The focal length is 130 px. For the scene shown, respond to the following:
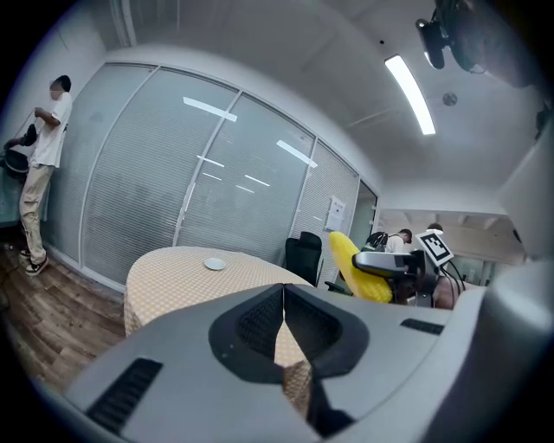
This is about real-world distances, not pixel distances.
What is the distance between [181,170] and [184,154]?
14.2 centimetres

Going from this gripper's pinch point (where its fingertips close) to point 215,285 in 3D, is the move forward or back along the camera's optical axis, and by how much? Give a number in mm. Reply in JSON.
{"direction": "forward", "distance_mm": 386}

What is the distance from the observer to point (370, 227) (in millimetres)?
2399

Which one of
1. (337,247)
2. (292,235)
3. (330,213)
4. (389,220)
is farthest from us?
(389,220)

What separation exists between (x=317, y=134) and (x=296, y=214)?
1.11m

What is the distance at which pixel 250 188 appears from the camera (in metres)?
1.21

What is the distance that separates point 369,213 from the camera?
7.838 ft

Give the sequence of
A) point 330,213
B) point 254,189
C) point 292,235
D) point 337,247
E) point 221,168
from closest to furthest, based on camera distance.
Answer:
point 337,247 < point 221,168 < point 254,189 < point 292,235 < point 330,213

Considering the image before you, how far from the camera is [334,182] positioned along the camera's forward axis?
1722 millimetres

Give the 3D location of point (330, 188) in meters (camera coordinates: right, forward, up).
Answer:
(0.706, 1.686, 0.442)

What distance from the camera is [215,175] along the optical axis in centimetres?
106.0

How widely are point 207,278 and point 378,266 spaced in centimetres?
62.9

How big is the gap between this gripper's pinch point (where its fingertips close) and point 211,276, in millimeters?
591

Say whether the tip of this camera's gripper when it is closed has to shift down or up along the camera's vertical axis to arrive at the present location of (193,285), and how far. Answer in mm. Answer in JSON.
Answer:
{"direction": "down", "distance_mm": 202}

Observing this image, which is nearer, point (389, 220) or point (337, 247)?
point (337, 247)

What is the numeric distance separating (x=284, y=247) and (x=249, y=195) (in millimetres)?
672

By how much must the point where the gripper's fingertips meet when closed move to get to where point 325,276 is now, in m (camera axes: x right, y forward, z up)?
(0.692, 1.670, -0.773)

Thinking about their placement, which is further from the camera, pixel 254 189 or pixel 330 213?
pixel 330 213

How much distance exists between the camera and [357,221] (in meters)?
2.18

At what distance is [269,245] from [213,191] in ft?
2.49

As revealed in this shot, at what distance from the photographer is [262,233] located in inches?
51.33

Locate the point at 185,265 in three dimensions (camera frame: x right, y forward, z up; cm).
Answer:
(-46.4, 55.7, -22.4)

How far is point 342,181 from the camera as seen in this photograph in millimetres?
1799

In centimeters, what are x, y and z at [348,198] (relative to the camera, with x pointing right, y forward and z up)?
(109.4, 188.8, 34.4)

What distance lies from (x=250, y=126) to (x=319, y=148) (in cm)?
93.2

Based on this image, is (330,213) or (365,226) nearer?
(330,213)

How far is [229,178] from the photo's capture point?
3.669ft
